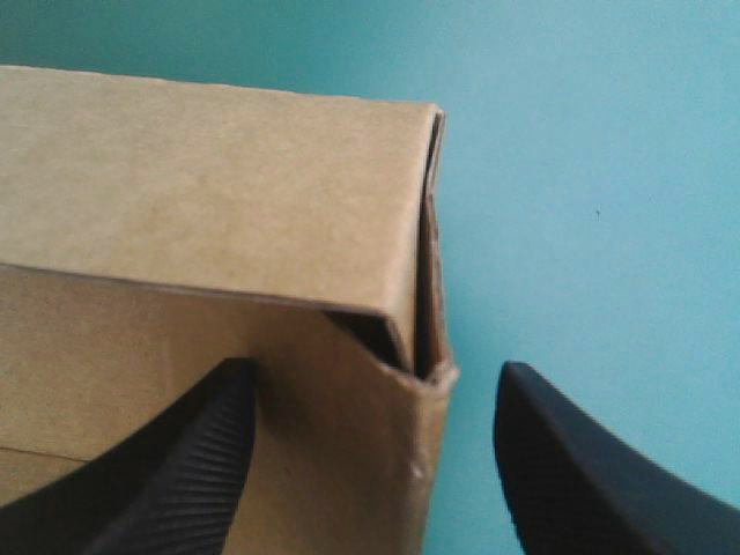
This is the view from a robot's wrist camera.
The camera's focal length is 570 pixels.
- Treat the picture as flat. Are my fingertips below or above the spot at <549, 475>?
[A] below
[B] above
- [B]
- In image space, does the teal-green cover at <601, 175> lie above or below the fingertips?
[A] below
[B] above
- [B]
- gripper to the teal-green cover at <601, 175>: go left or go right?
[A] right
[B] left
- [A]
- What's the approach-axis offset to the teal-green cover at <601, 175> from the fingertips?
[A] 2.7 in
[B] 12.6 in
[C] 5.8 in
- [C]
